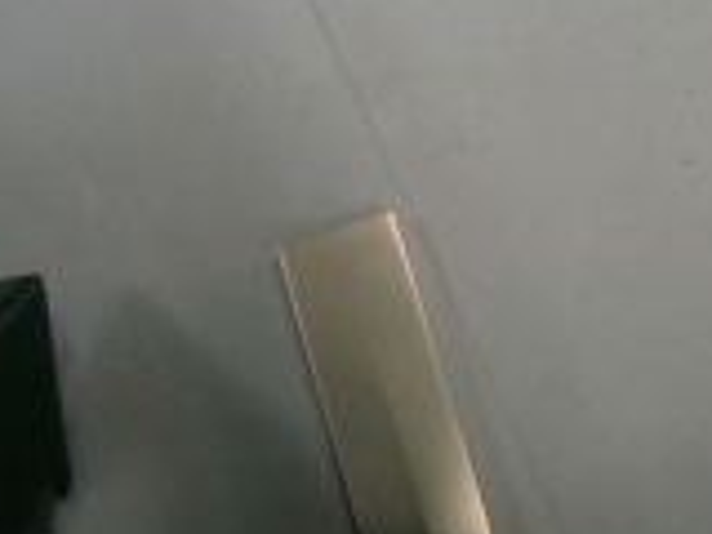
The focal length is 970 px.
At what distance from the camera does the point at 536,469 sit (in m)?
0.09

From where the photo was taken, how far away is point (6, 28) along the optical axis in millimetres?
105

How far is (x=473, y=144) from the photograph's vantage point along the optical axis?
0.323 feet

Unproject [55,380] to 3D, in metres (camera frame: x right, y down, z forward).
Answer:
(-0.029, 0.011, 0.097)

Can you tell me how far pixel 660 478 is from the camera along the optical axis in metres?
0.09

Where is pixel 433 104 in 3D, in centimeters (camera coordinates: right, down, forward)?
(0.8, -1.7, 9.9)

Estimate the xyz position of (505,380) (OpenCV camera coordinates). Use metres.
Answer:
(0.015, 0.011, 0.096)

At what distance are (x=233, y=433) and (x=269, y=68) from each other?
0.123ft

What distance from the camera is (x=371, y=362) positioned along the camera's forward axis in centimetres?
9.6

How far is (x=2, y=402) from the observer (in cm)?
7.9

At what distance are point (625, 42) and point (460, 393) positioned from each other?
0.131 ft

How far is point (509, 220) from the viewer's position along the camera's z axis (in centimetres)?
9.7

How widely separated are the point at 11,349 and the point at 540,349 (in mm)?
49

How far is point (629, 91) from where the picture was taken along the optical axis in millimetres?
97

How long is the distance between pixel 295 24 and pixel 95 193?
0.088ft

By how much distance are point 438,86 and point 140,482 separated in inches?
1.96

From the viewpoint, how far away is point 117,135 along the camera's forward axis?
102mm
